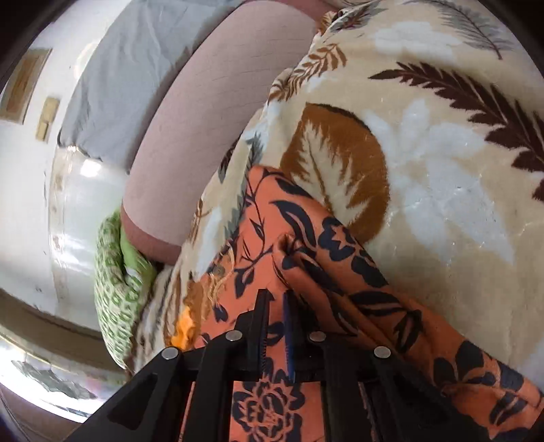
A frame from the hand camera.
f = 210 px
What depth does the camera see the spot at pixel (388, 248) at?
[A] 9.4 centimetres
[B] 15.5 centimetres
A

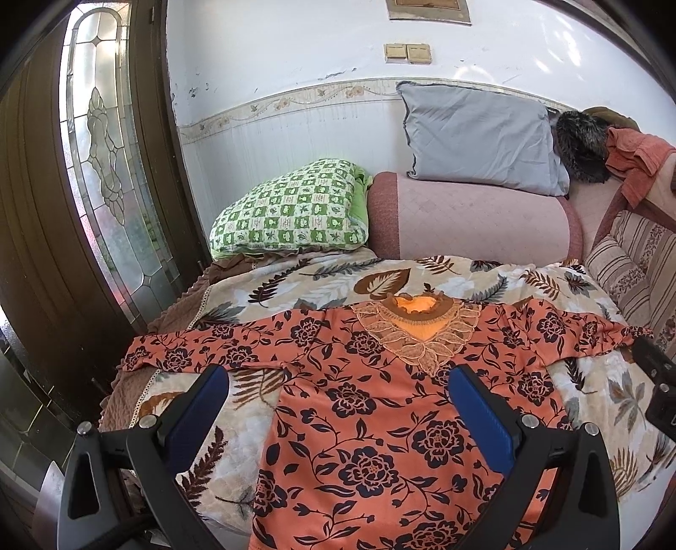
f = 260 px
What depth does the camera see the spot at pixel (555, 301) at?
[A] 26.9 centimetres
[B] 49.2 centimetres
B

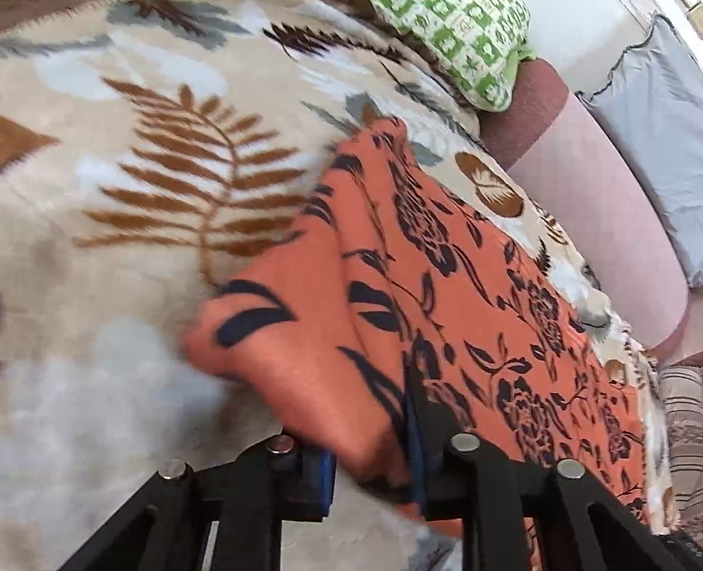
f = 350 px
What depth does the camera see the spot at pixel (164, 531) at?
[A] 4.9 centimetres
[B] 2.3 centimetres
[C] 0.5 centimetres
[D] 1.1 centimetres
A

